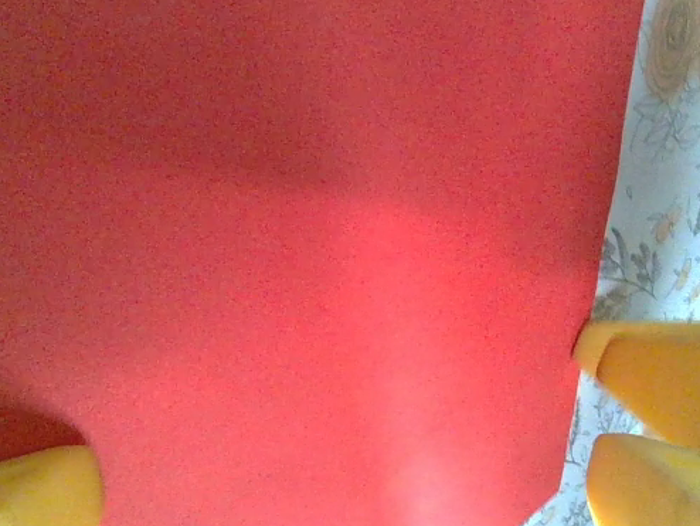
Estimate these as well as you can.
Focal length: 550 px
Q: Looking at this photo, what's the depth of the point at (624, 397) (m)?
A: About 0.15m from the camera.
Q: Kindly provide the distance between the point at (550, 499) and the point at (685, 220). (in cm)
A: ~13cm
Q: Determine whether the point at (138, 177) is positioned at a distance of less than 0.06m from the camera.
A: nope
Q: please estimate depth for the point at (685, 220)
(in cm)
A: 24cm.
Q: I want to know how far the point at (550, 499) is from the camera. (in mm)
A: Somewhere near 235mm.
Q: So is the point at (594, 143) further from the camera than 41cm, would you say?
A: nope
